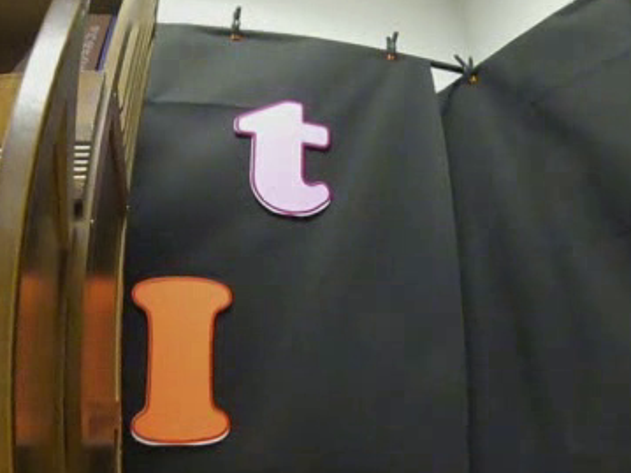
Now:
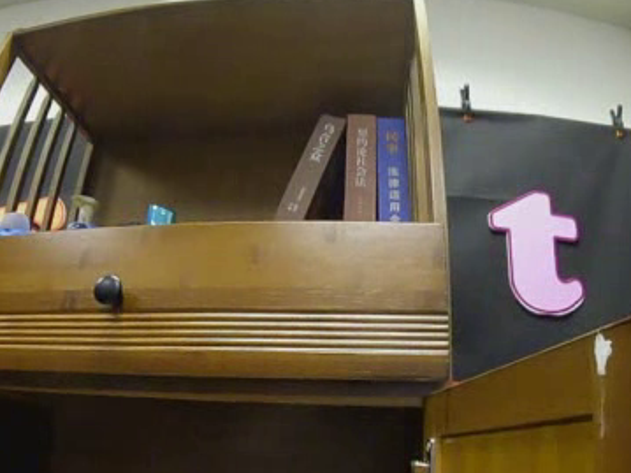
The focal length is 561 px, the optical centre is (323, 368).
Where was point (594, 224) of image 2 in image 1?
[348, 133]
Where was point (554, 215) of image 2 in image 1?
[305, 123]
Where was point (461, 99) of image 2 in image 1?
[231, 20]
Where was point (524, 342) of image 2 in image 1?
[258, 239]
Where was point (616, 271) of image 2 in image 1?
[366, 177]
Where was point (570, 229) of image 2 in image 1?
[321, 136]
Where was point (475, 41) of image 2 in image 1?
out of view
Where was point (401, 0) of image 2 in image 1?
out of view
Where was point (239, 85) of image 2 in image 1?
out of view
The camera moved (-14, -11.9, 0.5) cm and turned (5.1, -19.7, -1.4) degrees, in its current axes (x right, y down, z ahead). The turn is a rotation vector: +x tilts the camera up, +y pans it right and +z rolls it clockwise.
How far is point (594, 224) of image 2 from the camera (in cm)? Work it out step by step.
Match in image 1: (348, 133)
Lens distortion: too large to triangulate
Depth ≈ 110.5 cm
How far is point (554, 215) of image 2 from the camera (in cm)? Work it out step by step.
Match in image 1: (305, 123)
Lens distortion: too large to triangulate
Depth ≈ 110.5 cm
